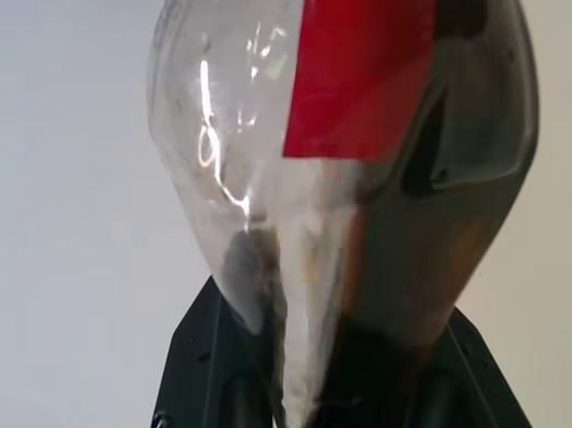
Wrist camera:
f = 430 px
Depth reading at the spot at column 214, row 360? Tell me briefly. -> Roughly 6.4 centimeters from the viewpoint.
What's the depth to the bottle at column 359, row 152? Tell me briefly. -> 5.8 centimeters, roughly.
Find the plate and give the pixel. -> I'd need a view that shows the plate, and this one doesn't.
